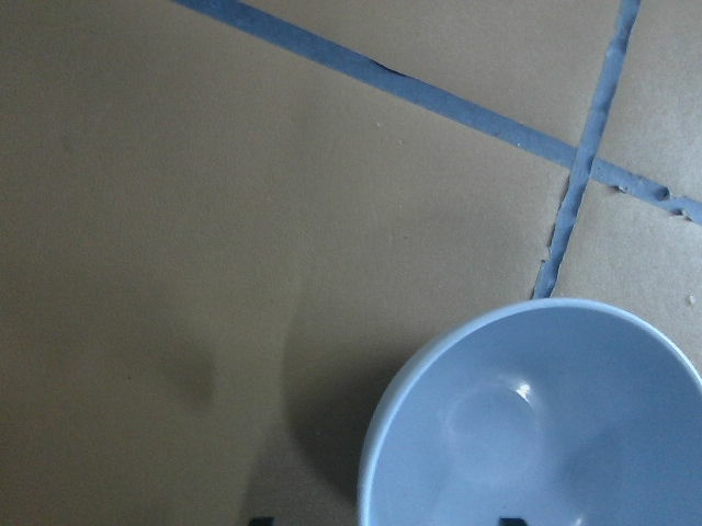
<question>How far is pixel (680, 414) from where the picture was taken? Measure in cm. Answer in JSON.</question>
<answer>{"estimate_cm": 18.9}</answer>
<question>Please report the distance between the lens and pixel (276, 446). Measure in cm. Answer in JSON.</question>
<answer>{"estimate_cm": 20.1}</answer>
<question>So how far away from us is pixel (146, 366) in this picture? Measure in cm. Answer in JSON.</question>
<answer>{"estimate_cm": 18.8}</answer>
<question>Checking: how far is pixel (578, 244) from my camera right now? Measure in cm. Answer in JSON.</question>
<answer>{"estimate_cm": 22.8}</answer>
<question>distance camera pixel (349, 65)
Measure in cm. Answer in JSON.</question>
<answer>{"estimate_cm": 19.9}</answer>
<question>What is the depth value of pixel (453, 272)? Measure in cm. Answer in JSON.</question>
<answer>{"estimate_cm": 21.5}</answer>
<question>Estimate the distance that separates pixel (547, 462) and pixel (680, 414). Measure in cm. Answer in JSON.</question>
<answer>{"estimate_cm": 5.5}</answer>
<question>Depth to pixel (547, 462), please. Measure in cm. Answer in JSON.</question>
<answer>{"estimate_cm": 21.6}</answer>
